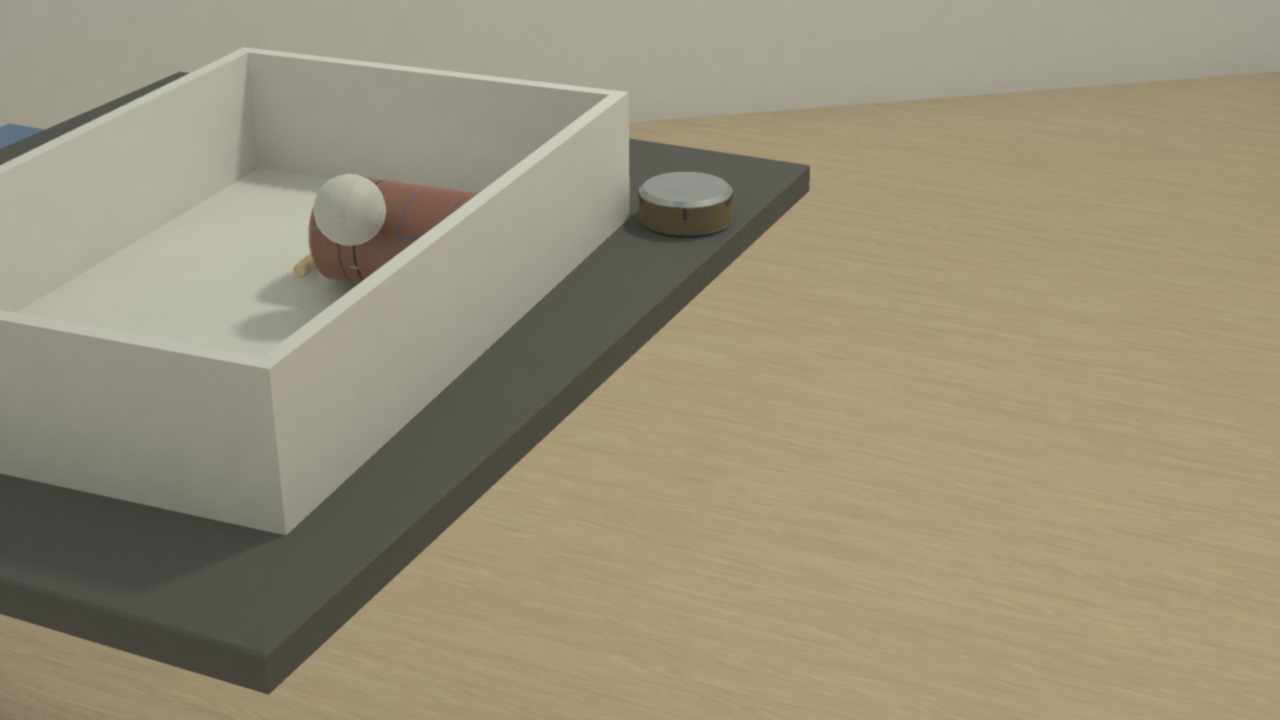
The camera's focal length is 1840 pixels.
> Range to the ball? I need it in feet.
About 4.7 ft.
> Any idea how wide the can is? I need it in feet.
About 0.3 ft.
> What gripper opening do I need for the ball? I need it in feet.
About 0.2 ft.
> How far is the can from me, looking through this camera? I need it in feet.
About 5.3 ft.
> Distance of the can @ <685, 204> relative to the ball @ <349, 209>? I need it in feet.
About 1.1 ft.
